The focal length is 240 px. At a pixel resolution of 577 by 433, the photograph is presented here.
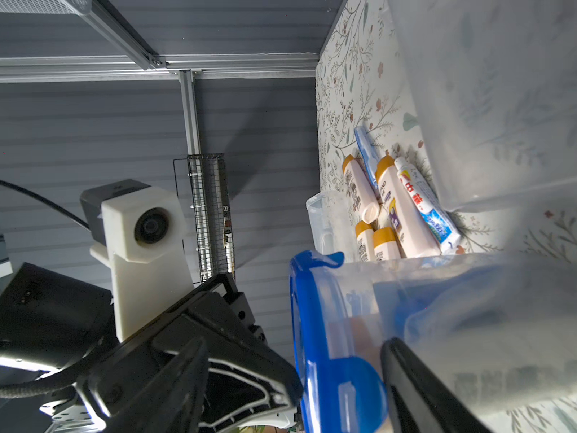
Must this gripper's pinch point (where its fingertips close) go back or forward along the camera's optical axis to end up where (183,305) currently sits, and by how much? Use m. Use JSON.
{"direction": "forward", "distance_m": 0.061}

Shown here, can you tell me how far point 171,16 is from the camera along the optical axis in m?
0.510

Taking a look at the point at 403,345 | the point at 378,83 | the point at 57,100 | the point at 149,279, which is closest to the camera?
the point at 403,345

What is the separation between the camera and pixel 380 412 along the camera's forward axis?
90 mm

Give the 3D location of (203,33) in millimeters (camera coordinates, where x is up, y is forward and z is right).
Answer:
(405, 578, -201)

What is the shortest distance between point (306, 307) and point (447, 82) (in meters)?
0.212

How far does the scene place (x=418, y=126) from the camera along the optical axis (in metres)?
0.243

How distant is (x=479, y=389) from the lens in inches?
3.90

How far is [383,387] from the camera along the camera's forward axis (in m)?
0.092

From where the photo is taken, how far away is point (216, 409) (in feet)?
0.455

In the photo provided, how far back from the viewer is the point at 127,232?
125 mm

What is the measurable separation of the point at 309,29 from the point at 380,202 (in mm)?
478

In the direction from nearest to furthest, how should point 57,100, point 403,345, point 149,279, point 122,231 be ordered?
point 403,345 < point 122,231 < point 149,279 < point 57,100

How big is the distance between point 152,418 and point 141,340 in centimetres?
8.5

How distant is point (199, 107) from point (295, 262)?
0.734m

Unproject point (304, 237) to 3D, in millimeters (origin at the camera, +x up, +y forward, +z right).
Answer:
(-66, 814, 54)

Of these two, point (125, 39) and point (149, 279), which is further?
point (125, 39)

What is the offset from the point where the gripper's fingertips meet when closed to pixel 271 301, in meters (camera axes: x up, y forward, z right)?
(-0.220, 0.743, -0.064)

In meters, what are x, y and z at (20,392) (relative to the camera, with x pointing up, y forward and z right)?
(-0.095, 0.148, -0.155)

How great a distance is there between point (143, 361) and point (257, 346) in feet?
0.196

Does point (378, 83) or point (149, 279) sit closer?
point (149, 279)

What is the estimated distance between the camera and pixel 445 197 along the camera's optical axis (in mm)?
211

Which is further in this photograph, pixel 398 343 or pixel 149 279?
pixel 149 279

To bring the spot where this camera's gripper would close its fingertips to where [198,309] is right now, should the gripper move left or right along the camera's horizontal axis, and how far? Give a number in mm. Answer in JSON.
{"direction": "left", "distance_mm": 58}

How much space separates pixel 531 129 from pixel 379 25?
0.246 metres

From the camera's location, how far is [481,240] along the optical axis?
0.178 meters

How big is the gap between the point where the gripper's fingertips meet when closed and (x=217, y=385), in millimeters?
78
